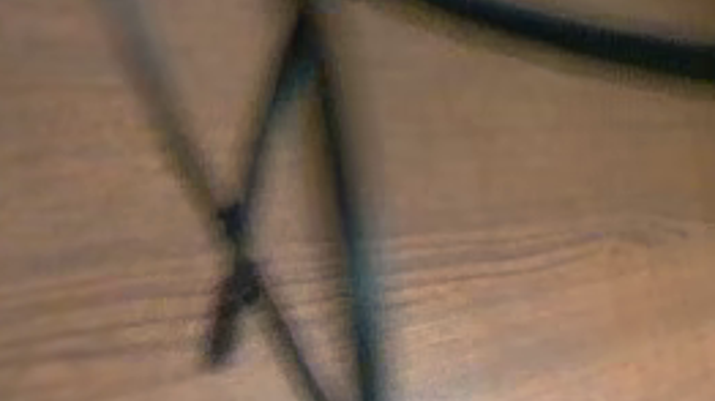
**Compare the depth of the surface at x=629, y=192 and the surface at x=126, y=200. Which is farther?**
the surface at x=629, y=192

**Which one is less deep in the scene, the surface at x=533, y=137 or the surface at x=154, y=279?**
the surface at x=154, y=279

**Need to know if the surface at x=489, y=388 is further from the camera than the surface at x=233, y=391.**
yes

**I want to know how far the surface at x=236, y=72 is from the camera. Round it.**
44cm

